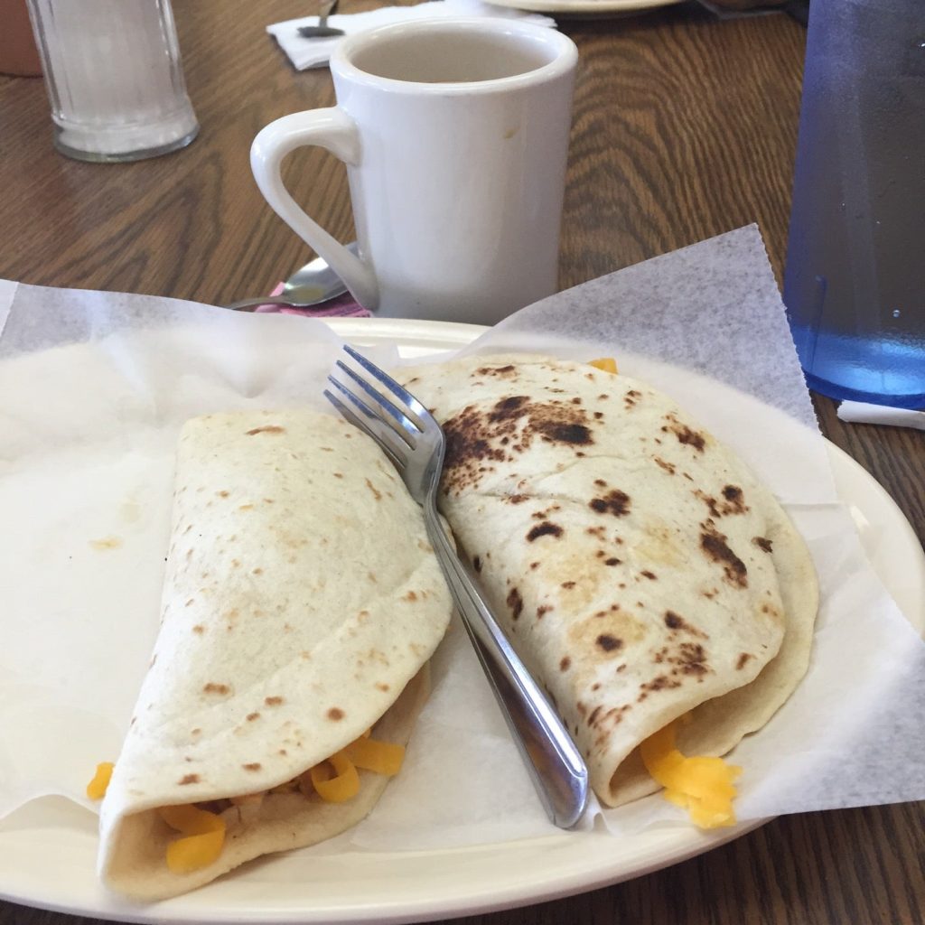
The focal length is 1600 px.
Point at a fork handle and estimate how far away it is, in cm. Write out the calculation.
Position in the image: (516, 693)
Opposite edges: (425, 507), (577, 820)
Span in pixels = √((577 - 425)² + (820 - 507)²) = 348 px
Real span ≈ 9.2 cm
Depth = focal length · real span / span in pixels = 1600 · 9.2 / 348 = 42.3 cm
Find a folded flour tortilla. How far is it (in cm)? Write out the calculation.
Position in the image: (273, 640)
Opposite edges: (181, 892), (347, 425)
Span in pixels = √((347 - 181)² + (892 - 425)²) = 496 px
Real span ≈ 13.9 cm
Depth = focal length · real span / span in pixels = 1600 · 13.9 / 496 = 44.8 cm
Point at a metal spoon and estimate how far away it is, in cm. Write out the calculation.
Position in the image: (303, 286)
Opposite edges: (226, 307), (355, 253)
Span in pixels = √((355 - 226)² + (307 - 253)²) = 140 px
Real span ≈ 5.6 cm
Depth = focal length · real span / span in pixels = 1600 · 5.6 / 140 = 64.0 cm
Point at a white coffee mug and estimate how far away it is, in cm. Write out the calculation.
Position in the image: (439, 165)
Opposite edges: (409, 315), (470, 18)
Span in pixels = √((470 - 409)² + (315 - 18)²) = 303 px
Real span ≈ 10.8 cm
Depth = focal length · real span / span in pixels = 1600 · 10.8 / 303 = 57.0 cm
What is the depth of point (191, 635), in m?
0.445
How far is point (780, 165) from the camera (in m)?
0.753
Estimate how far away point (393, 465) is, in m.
0.535
